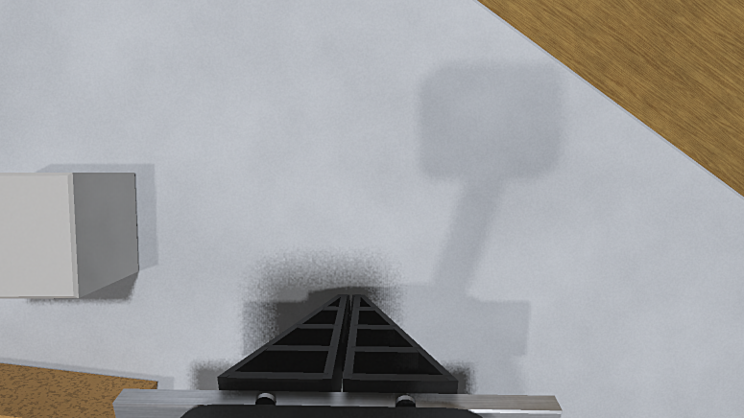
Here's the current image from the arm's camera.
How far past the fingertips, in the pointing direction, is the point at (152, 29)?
Depth-wise, along the approach, the point at (152, 29) lies in front of the fingers by 3.2 cm.
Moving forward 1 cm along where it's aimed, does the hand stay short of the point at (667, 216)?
yes
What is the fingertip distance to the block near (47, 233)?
From the fingertips, the distance to the block near (47, 233) comes to 10.3 cm.
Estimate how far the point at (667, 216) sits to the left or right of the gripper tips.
To be in line with the point at (667, 216), the fingertips should slide 12.7 cm to the right.
